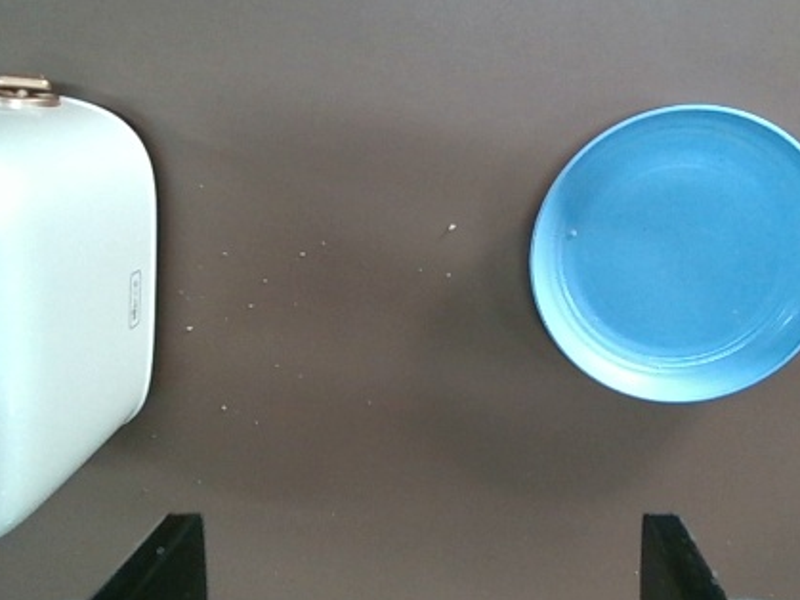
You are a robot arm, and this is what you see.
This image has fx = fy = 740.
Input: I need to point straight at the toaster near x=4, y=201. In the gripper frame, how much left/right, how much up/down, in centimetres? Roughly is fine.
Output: 21 cm left and 7 cm up
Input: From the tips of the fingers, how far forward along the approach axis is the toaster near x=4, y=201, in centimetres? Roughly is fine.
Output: approx. 18 cm
